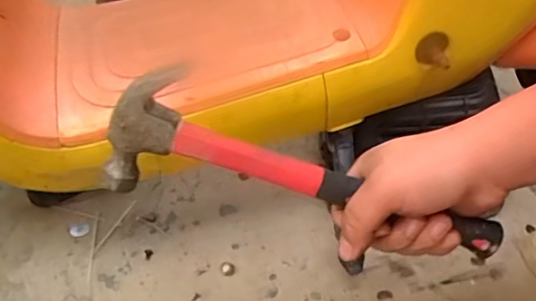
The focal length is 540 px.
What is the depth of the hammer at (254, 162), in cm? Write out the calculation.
Edges: (110, 156), (502, 230)
Real size across the view ≈ 26.8 cm
Apparent size = √((502 - 110)² + (230 - 156)²) = 399 px
Distance = focal length · real size / apparent size = 540 · 26.8 / 399 = 36.3 cm
